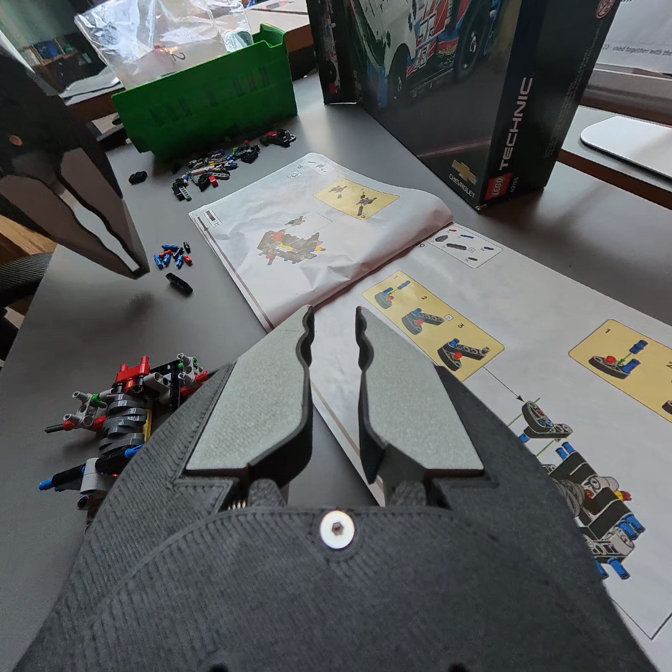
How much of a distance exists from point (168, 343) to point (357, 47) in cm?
48.8

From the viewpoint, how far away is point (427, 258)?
233 millimetres

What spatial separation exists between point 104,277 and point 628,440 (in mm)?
469

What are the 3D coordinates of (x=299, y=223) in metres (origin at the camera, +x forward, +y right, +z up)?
(0.299, -0.039, 0.119)

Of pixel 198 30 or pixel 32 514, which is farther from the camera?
pixel 198 30

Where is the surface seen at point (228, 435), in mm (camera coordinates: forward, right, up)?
(71, -27, -25)

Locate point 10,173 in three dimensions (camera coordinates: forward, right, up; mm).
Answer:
(201, -232, 116)

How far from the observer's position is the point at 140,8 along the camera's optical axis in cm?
47.2

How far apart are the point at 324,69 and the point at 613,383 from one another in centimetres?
59.9

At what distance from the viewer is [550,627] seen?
0.04 meters

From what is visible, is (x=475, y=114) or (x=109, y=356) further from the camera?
(x=109, y=356)

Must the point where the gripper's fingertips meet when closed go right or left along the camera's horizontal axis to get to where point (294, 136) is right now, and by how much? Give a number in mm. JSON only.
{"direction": "left", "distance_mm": 66}

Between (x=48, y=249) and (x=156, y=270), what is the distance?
2.920ft

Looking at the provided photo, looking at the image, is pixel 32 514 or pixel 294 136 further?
pixel 294 136

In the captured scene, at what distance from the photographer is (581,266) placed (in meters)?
0.20

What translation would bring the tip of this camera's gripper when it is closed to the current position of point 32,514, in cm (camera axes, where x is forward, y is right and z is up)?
(2.7, -19.3, -12.8)

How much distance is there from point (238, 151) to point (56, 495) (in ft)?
1.61

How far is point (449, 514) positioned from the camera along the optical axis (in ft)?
0.17

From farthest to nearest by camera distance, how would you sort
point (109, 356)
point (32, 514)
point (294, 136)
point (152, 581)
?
point (294, 136)
point (109, 356)
point (32, 514)
point (152, 581)

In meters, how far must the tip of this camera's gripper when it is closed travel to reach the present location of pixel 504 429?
0.10

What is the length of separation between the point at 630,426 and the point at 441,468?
5.66 inches

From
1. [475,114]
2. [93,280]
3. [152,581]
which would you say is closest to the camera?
[152,581]

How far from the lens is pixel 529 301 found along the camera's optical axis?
0.627 feet

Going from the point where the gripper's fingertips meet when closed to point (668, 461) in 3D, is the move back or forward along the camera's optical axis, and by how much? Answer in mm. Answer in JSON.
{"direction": "back", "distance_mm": 24}

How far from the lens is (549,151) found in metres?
0.23

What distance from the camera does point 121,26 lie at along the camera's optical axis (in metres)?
0.47

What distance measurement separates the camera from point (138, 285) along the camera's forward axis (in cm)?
30.5
